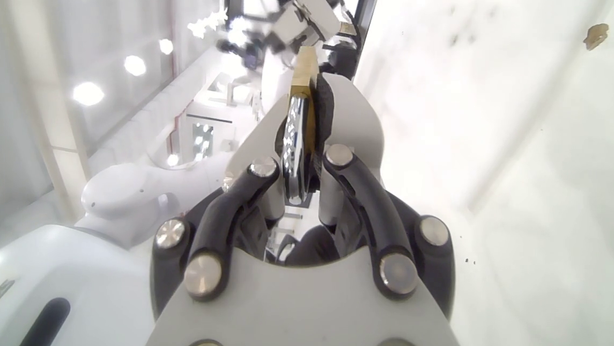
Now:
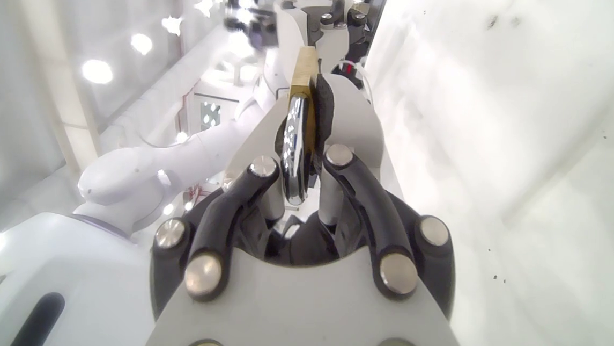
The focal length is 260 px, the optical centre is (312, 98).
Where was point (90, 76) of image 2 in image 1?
[82, 98]
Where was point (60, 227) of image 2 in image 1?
[64, 237]
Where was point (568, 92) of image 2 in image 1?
[512, 95]
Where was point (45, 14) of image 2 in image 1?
[38, 36]
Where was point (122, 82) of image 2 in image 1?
[114, 104]
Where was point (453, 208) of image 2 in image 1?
[431, 204]
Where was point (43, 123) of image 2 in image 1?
[31, 146]
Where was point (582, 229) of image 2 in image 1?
[529, 207]
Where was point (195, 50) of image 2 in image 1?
[188, 71]
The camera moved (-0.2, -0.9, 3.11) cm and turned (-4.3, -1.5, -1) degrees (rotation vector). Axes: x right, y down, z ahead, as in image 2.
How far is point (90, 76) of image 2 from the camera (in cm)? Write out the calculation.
Match in image 1: (82, 98)
Lens distortion: too large to triangulate
Estimated depth ≈ 344.7 cm
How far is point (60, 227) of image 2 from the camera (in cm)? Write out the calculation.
Match in image 1: (64, 237)
Lens distortion: too large to triangulate
Estimated depth ≈ 27.9 cm
